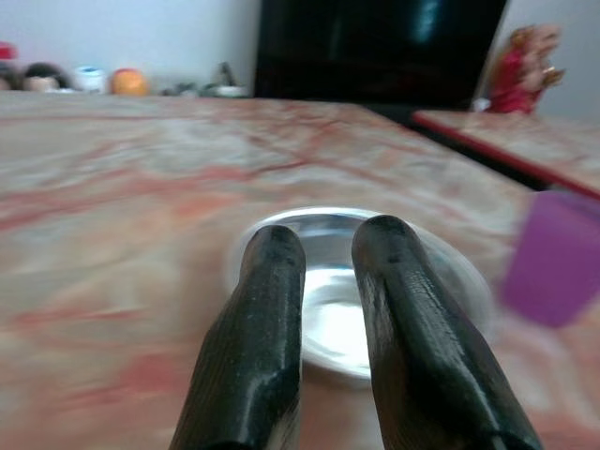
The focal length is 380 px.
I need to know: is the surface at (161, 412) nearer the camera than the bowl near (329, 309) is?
yep
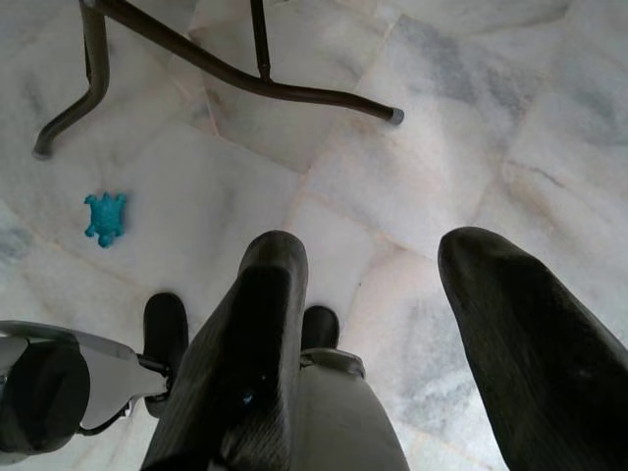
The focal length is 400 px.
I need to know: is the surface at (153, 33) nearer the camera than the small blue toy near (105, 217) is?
yep
